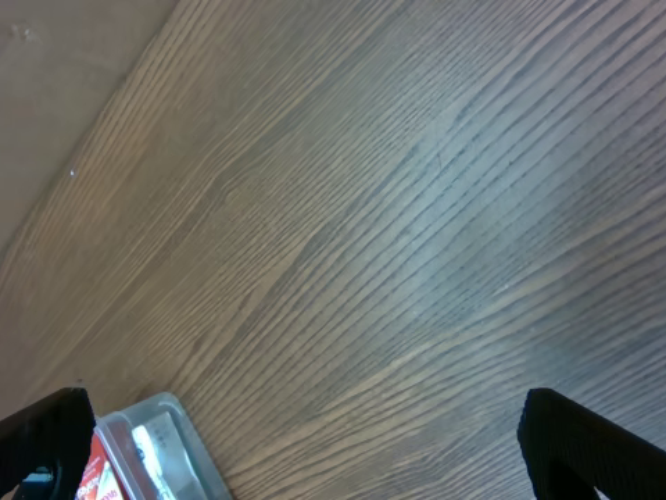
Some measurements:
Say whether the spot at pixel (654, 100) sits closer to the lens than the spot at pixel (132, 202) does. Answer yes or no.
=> Yes.
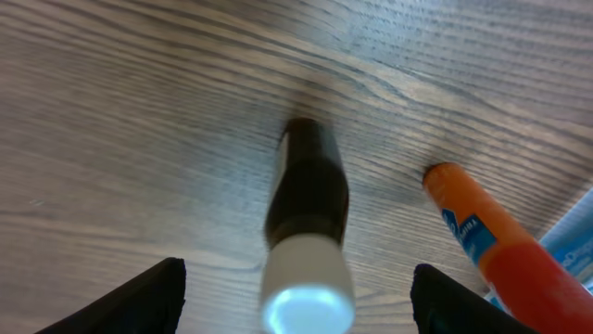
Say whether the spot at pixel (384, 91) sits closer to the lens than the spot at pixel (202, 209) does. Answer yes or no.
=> Yes.
